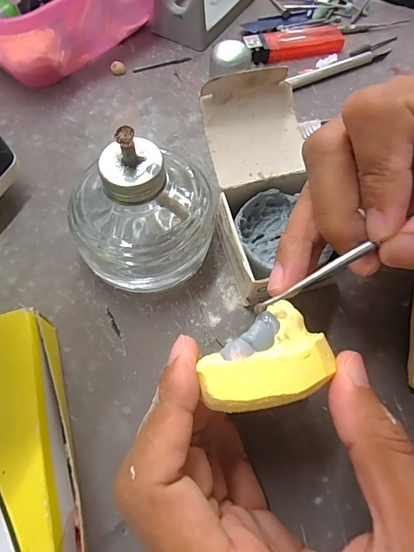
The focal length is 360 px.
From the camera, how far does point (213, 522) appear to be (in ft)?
0.332

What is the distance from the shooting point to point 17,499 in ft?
0.441

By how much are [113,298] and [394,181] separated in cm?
14.4

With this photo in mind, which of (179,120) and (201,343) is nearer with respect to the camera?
(201,343)

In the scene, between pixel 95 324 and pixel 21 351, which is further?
pixel 95 324

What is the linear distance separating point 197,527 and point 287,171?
0.515 feet

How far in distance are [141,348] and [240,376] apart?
0.284 ft

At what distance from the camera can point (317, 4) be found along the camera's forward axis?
0.304m

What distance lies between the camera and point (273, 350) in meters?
0.125

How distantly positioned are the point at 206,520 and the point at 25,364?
9.4 centimetres

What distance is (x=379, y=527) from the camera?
0.371 ft

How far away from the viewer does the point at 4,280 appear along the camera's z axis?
0.656 ft

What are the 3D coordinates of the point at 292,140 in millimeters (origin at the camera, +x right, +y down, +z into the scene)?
(46, -75, 196)

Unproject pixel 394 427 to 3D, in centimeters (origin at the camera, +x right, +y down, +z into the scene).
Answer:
(5.7, 4.6, 12.0)

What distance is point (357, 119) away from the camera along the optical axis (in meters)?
0.116

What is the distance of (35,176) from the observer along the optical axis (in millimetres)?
229

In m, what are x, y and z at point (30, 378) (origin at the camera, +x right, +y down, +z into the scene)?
(-0.073, 0.041, 0.149)

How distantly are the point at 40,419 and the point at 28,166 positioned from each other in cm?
16.6

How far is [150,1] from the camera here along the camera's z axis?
0.925 feet

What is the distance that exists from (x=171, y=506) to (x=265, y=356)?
0.160ft

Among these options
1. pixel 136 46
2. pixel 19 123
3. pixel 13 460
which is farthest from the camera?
pixel 136 46

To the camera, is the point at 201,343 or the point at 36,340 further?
the point at 201,343

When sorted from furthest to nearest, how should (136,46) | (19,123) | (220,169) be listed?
(136,46)
(19,123)
(220,169)
